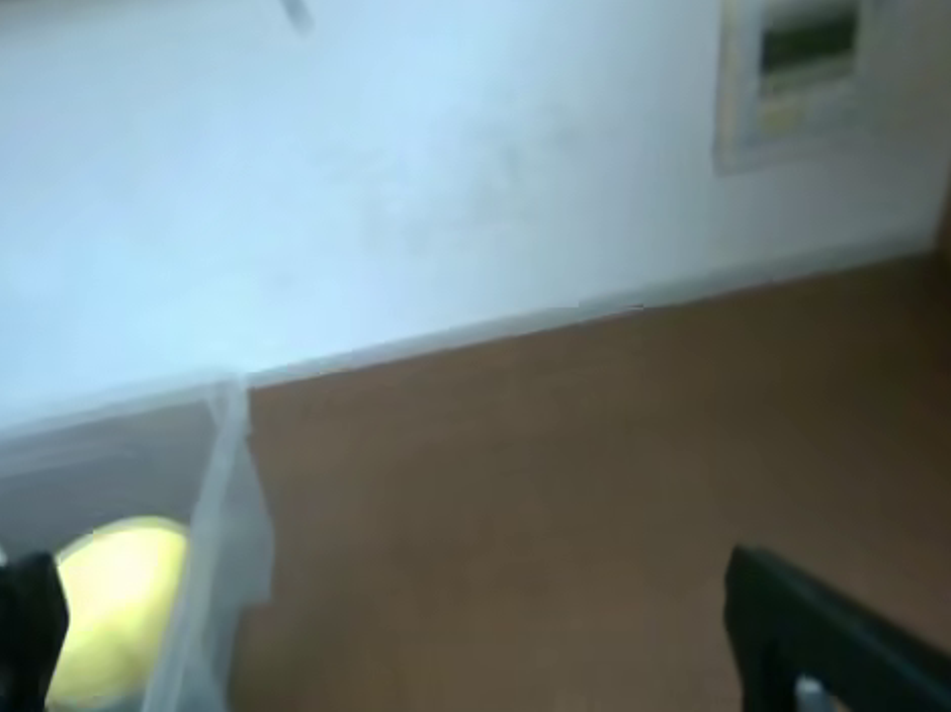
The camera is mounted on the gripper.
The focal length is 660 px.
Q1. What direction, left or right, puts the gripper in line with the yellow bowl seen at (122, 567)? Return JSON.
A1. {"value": "left"}

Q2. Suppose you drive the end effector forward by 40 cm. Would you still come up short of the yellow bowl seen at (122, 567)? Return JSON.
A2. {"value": false}

